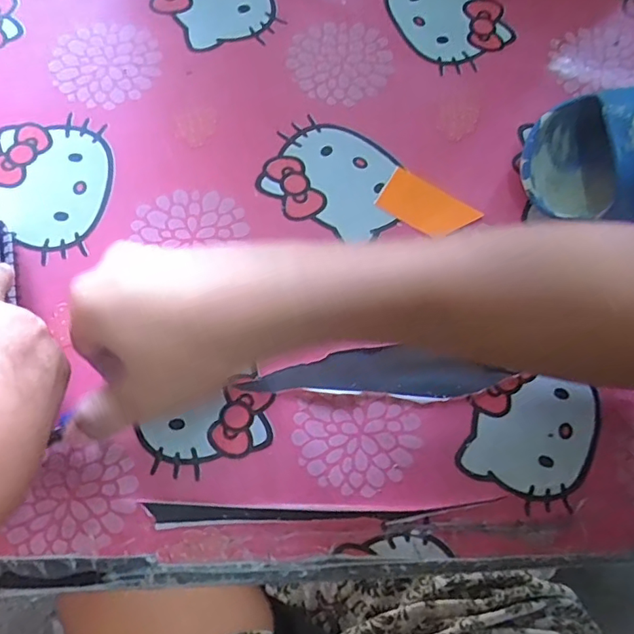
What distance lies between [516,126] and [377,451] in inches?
8.71

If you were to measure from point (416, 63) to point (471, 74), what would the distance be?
3.7cm

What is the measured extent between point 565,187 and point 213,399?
24.0cm

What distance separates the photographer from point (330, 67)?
13.28 inches

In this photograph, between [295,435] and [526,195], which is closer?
[295,435]

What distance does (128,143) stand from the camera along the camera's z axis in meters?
0.32

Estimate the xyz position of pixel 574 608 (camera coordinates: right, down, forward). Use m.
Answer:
(0.200, 0.227, 0.408)

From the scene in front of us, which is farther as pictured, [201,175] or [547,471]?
[201,175]

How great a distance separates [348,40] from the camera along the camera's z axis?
34.4cm

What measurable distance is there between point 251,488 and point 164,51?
273 mm

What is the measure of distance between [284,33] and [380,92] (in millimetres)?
75

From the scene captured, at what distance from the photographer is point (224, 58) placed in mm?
336

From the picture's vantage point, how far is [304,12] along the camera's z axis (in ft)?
1.14

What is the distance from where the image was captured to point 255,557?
260mm

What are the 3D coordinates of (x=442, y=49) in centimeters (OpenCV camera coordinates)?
(8.2, -17.5, 34.4)

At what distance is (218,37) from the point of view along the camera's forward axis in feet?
1.11

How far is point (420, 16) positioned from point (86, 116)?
22.6cm

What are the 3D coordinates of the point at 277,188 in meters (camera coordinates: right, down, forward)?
(-0.024, -0.077, 0.314)

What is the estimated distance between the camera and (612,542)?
0.885ft

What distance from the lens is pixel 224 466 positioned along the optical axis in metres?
0.27

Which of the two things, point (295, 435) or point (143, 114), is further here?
point (143, 114)
